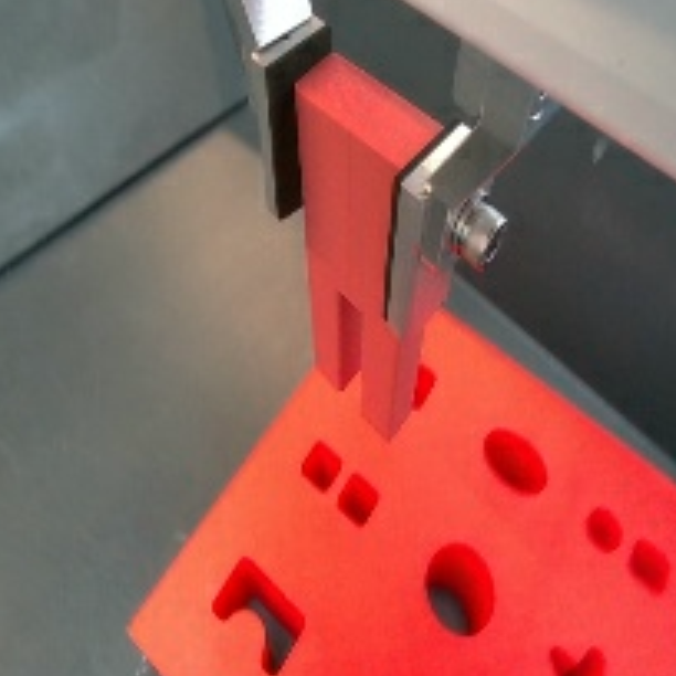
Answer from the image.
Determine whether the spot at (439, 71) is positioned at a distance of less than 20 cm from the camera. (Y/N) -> N
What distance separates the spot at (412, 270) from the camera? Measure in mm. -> Looks like 124 mm.
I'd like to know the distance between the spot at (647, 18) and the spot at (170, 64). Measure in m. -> Close to 0.49 m.
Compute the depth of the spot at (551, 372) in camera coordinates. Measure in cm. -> Somewhere near 39 cm.
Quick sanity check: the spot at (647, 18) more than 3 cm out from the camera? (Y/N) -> Y
